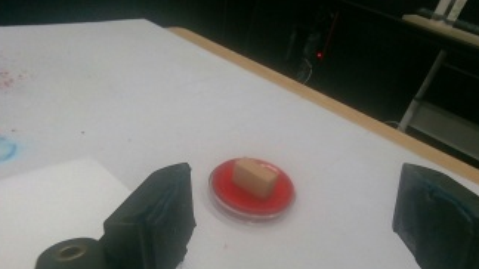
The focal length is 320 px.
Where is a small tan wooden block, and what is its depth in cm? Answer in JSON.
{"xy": [255, 178], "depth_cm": 26.8}
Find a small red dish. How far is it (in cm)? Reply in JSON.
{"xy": [252, 209], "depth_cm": 26.6}
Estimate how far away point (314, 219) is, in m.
0.294
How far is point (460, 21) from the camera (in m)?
1.235
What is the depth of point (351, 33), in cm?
176.1
